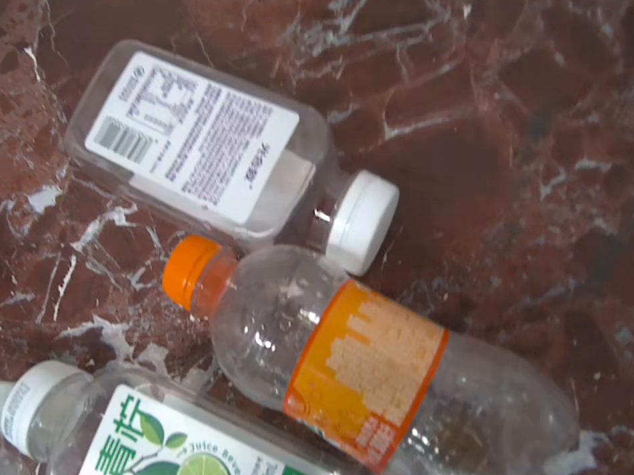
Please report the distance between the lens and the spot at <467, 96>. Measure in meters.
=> Approx. 0.246 m
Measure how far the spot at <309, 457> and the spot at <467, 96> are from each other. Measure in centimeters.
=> Approx. 18.2 cm
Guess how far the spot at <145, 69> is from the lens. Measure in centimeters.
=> Approx. 22.1 cm
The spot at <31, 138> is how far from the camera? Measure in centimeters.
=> Approx. 26.7 cm
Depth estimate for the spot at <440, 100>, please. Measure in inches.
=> Approx. 9.7 in
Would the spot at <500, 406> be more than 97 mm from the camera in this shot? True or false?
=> True
